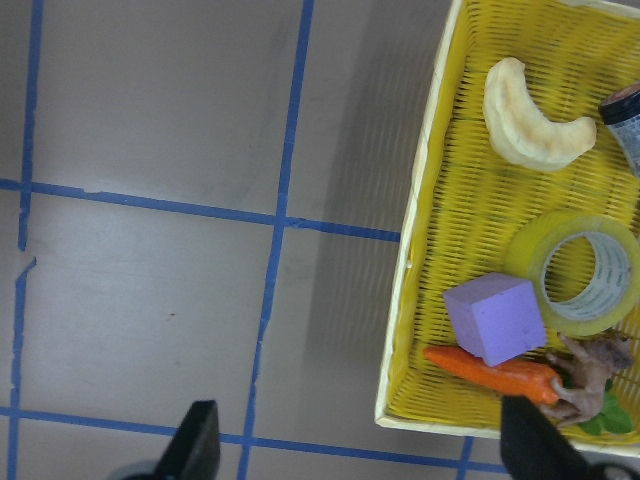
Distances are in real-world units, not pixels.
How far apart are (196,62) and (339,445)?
411mm

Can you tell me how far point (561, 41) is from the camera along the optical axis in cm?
41.8

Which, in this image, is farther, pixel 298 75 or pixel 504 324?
pixel 298 75

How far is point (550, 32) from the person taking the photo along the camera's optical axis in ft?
1.340

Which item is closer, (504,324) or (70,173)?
(504,324)

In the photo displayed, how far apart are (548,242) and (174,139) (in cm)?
35.4

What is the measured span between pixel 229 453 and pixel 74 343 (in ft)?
0.645

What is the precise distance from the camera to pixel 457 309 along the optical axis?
1.396 feet

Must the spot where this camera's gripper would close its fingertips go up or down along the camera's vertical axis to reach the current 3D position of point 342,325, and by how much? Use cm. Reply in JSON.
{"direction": "down", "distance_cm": 2.8}

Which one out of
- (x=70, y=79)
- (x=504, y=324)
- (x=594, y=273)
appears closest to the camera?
(x=504, y=324)

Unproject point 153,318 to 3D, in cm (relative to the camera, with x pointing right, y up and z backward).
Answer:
(-16.9, -7.7, -46.6)

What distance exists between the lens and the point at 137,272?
0.458m

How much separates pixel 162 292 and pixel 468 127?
33.7 cm

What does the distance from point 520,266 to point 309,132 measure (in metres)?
0.232

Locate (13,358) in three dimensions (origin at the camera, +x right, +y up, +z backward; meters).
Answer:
(-0.313, -0.119, -0.470)

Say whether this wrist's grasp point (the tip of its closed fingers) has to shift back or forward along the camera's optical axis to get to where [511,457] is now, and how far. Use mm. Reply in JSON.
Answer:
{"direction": "back", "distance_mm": 22}

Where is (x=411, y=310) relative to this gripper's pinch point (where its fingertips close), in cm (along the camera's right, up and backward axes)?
(7.4, -0.8, -28.3)

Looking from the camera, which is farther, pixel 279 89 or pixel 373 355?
pixel 373 355

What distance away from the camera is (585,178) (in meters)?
0.452

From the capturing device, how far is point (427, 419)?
41.6 centimetres

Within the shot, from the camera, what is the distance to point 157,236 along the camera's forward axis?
1.485 feet

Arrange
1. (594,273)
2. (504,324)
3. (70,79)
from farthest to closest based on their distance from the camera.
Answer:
(594,273), (70,79), (504,324)

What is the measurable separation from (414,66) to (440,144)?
7.9cm

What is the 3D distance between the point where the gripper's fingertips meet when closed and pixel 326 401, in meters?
0.344

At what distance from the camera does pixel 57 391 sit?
1.563 feet

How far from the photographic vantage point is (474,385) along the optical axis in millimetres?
470

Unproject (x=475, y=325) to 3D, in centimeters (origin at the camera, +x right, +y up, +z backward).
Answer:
(13.3, -7.2, -40.1)
